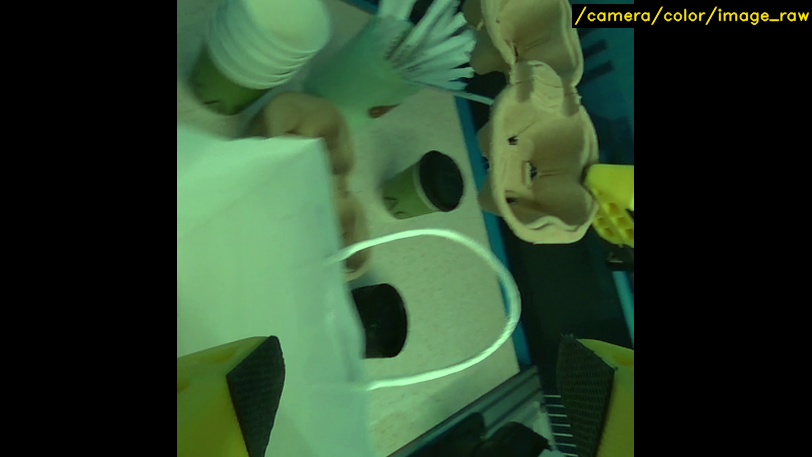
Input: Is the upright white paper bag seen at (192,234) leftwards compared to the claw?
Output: Yes.
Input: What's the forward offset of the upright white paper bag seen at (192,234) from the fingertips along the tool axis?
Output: About 23.4 cm.
